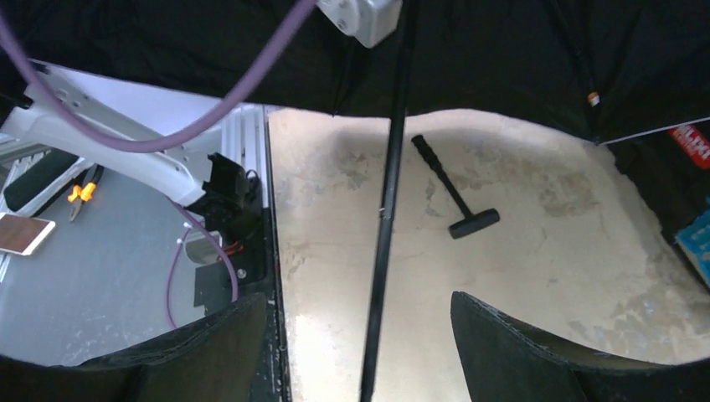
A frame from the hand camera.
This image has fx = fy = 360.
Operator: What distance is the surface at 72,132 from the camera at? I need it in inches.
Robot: roughly 14.5 inches
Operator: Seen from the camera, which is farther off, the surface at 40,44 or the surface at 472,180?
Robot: the surface at 472,180
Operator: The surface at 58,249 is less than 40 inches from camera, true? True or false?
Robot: true
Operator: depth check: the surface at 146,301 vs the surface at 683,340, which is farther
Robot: the surface at 146,301
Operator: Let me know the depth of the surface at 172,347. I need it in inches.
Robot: roughly 3.3 inches
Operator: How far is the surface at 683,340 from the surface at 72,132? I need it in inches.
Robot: roughly 27.9 inches
